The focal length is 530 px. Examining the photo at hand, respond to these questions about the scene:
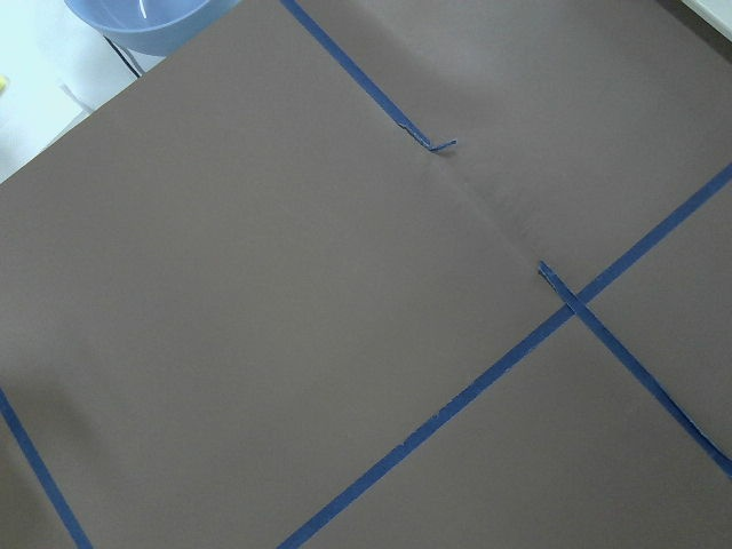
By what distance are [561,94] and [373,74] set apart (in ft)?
0.52

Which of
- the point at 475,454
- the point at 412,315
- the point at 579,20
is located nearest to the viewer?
the point at 475,454

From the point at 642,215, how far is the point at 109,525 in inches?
18.44

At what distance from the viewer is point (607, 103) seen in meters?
0.43

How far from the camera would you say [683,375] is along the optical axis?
38.2 centimetres

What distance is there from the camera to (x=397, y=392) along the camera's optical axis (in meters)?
0.40

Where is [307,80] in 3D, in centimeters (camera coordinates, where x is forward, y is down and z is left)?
(46.6, -17.2, 5.2)

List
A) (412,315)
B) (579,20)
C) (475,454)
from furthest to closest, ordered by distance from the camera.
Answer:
1. (579,20)
2. (412,315)
3. (475,454)

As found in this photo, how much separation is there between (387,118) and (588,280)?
209 millimetres

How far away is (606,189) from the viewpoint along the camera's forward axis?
41.7 cm

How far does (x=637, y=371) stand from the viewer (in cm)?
38.5

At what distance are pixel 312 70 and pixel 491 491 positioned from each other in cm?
37.1

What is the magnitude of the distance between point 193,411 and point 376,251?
0.19 meters

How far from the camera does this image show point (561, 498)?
1.220 feet

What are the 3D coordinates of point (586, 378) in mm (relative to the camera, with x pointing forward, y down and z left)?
(388, 73, -160)

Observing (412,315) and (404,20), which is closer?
(412,315)

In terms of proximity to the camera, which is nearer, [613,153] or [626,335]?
[626,335]

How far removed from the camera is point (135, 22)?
55.9cm

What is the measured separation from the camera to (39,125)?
1.935 ft

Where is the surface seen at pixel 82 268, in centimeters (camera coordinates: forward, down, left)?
(44.7, -0.8, 23.8)

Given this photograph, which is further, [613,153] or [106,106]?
[106,106]

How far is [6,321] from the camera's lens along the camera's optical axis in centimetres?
44.3

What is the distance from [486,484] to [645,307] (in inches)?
6.91
